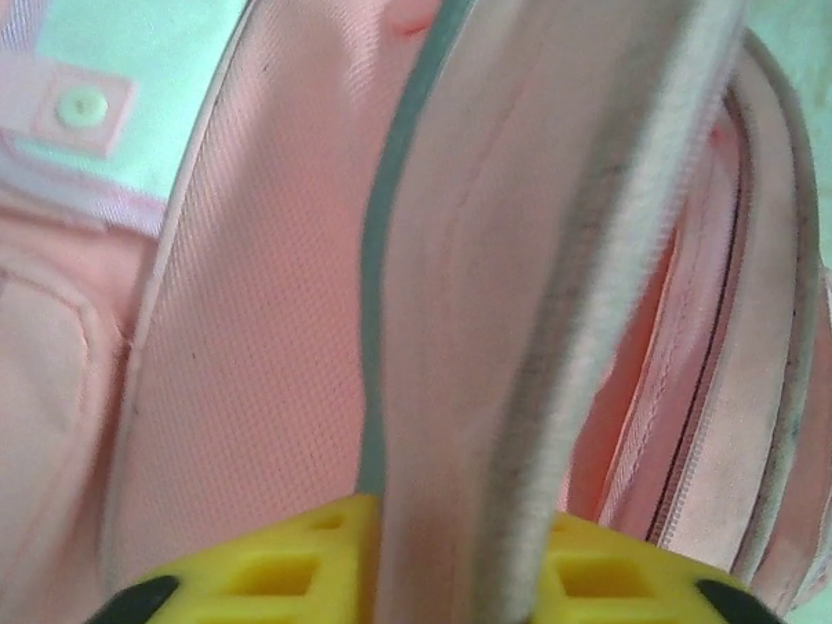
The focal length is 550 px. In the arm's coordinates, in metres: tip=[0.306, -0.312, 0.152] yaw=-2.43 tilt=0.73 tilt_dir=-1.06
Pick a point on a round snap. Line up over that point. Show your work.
Round snap: pixel (83, 106)
Going straight down, the gripper lands at: (435, 524)
Gap right in the image ≈ -0.099 m
Gap up in the image ≈ 0.115 m
Image right, in the arm's axes = (cos(yaw), sin(yaw)) = (cos(-2.43), sin(-2.43)) = (-0.757, -0.653)
Image up, in the arm's axes = (-sin(yaw), cos(yaw)) = (0.653, -0.757)
Move = gap right * image right + gap up * image up = -0.099 * (-0.757, -0.653) + 0.115 * (0.653, -0.757) = (0.150, -0.022) m
Goal = tip + move = (0.306, -0.312) + (0.150, -0.022) = (0.456, -0.334) m
Distance to move = sqrt(0.150^2 + (-0.022)^2) = 0.152 m
Already lined up (within 0.02 m)? 0.152 >= 0.02, so no
